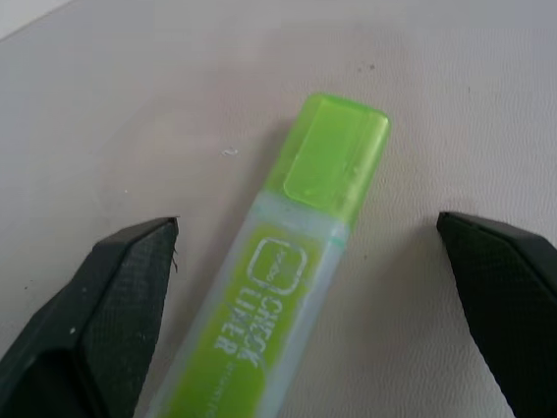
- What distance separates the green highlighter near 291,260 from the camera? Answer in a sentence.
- Judging by eye, the green highlighter near 291,260 is 0.09 m from the camera.
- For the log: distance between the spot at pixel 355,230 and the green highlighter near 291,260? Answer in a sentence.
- In the real scene, the spot at pixel 355,230 and the green highlighter near 291,260 are separated by 0.03 m, point to point.
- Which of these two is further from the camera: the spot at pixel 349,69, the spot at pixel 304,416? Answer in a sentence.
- Of the spot at pixel 349,69 and the spot at pixel 304,416, the one sitting further away is the spot at pixel 349,69.
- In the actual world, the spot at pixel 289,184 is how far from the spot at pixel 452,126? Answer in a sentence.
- The distance from the spot at pixel 289,184 to the spot at pixel 452,126 is 0.06 m.
